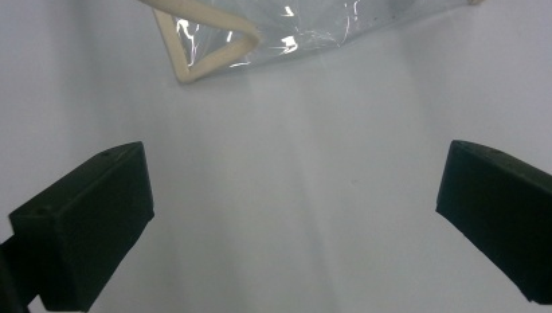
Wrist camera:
Input: does the camera sit more than 10 cm from the surface at x=259, y=87
(yes/no)
Output: Yes.
Input: what is distance of the surface at x=399, y=83 to the camera
Measure in cm.
Output: 22.5 cm.
Input: Please give distance of the surface at x=86, y=19 from the surface at x=129, y=284. Measure in cm.
Output: 20.0 cm.
Input: The surface at x=259, y=87 from the surface at x=157, y=63, distance? Measure in cm.
Output: 7.9 cm.
